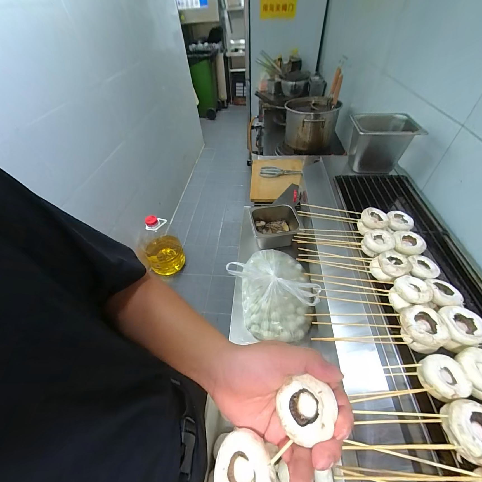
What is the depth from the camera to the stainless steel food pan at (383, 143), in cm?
68.5
